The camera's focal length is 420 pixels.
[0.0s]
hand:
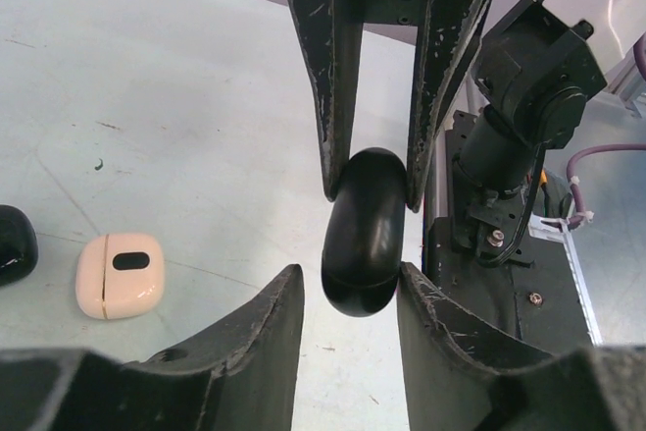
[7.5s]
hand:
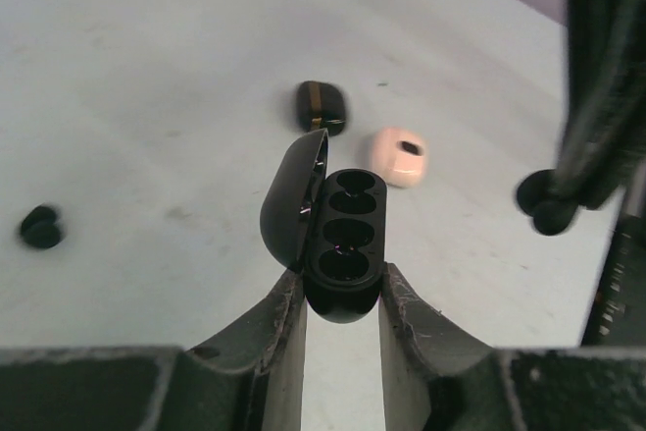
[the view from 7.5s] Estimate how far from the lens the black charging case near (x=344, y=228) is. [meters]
Its depth is about 0.138 metres.

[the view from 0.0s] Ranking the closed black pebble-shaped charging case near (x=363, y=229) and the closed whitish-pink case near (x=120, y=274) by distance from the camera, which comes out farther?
That would be the closed whitish-pink case.

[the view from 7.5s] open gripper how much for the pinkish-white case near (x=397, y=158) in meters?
About 0.043 metres.

